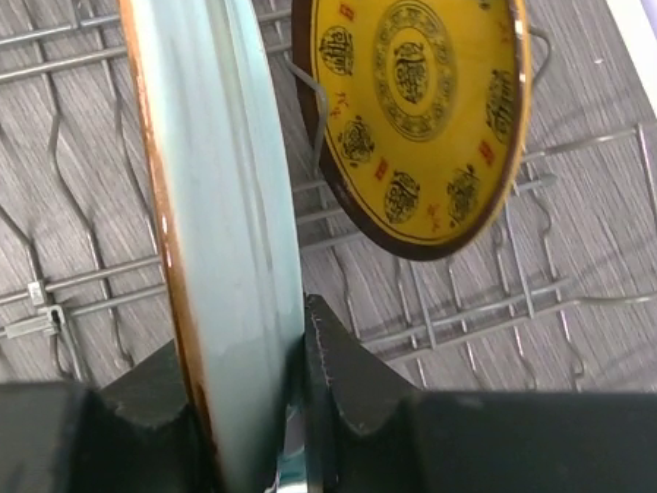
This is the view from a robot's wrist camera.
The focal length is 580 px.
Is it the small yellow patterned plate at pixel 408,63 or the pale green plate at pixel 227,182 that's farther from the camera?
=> the small yellow patterned plate
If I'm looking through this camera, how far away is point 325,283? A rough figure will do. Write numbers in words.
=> thirty centimetres
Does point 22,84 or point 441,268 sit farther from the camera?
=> point 441,268
